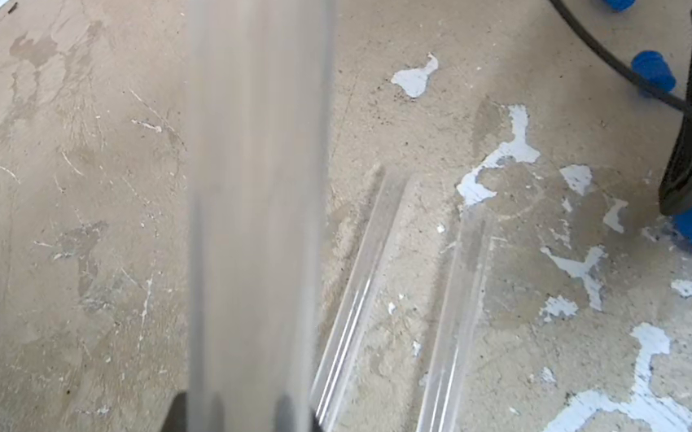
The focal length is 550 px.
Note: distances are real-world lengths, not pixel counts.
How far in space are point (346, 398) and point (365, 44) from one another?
19.6 cm

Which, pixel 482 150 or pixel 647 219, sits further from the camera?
pixel 482 150

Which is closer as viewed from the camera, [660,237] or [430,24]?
[660,237]

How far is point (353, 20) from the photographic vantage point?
1.175 feet

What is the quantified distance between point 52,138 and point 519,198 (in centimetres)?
29.6

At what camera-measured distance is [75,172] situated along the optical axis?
33.9 cm

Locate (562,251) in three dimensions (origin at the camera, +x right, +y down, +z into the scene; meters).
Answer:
(0.098, 0.013, 0.291)

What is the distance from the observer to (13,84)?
37.6cm

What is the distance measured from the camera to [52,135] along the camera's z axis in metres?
0.352

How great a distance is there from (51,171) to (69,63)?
0.089 metres

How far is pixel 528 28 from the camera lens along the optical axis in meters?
0.340

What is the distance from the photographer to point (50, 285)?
1.019 ft

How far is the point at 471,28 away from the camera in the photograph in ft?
1.131

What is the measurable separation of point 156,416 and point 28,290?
0.366 ft

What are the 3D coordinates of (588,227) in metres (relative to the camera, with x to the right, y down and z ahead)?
(0.111, 0.002, 0.294)

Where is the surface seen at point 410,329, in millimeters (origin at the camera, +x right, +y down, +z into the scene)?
(27, 48, 284)

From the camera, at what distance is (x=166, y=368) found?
288mm

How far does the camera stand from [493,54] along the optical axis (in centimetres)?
33.7

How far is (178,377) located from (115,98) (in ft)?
0.609

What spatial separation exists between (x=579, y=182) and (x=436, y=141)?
0.070 metres

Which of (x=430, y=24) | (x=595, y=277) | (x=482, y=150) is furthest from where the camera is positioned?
(x=430, y=24)

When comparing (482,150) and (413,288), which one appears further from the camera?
(482,150)

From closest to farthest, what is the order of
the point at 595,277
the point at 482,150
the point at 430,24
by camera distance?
1. the point at 595,277
2. the point at 482,150
3. the point at 430,24
